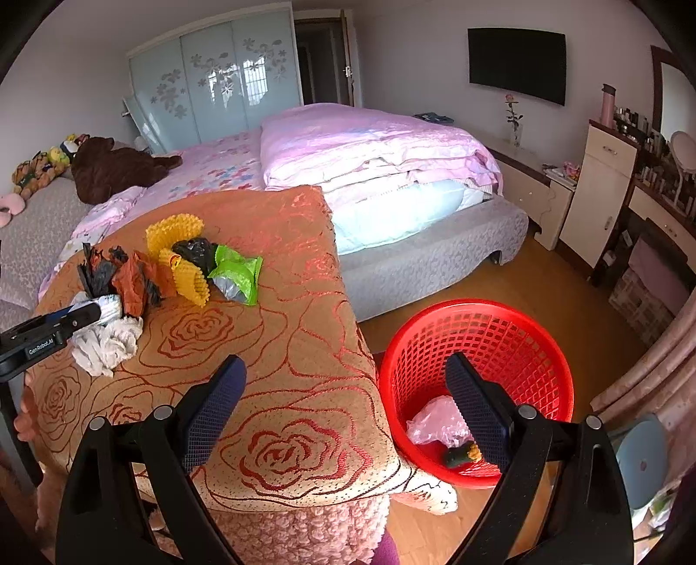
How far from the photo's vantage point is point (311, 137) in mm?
778

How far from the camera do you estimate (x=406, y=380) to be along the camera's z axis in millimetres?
312

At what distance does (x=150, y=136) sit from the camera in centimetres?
245.5

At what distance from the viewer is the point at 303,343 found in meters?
0.208

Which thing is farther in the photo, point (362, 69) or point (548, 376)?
point (362, 69)

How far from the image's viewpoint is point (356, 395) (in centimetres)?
17.3

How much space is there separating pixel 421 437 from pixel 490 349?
0.145 m

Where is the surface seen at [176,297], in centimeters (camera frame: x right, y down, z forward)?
(-18.8, 1.3, 25.5)

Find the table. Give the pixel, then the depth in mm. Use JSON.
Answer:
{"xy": [270, 390], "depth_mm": 179}

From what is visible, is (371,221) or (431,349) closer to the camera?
(431,349)

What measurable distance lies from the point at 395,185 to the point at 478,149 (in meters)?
0.400

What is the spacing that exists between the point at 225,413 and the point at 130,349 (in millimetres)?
198

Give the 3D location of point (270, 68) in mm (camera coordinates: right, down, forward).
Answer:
(-982, -2839, 2530)

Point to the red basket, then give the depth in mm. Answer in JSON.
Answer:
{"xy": [479, 343], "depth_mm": 309}

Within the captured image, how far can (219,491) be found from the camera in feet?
0.394

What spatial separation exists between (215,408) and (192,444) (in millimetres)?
19

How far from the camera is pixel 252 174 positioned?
0.922 meters

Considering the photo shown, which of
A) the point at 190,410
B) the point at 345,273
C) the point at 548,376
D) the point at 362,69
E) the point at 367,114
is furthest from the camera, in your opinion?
the point at 362,69

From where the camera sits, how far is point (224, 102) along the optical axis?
2.640m
